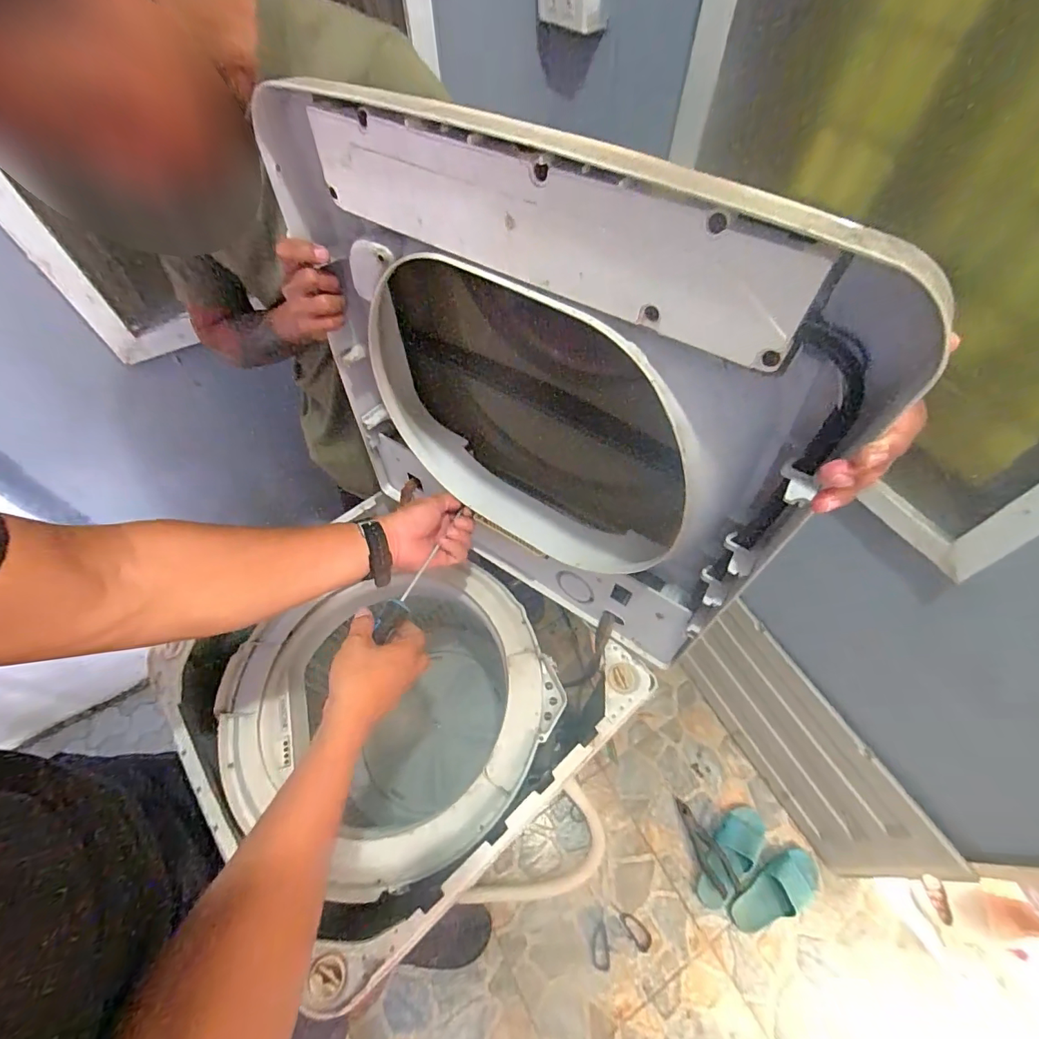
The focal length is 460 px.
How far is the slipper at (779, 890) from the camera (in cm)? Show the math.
Edges: (739, 930), (812, 858)
True size across the line of sight ≈ 23.2 cm
Size in pixels = sqrt((812 - 739)^2 + (930 - 858)^2) = 103 px
Depth = focal length * true size / size in pixels = 460 * 23.2 / 103 = 103.6 cm
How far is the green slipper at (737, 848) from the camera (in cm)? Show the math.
Edges: (748, 806), (708, 909)
True size across the line of sight ≈ 25.9 cm
Size in pixels = sqrt((748 - 708)^2 + (909 - 806)^2) = 110 px
Depth = focal length * true size / size in pixels = 460 * 25.9 / 110 = 108.3 cm
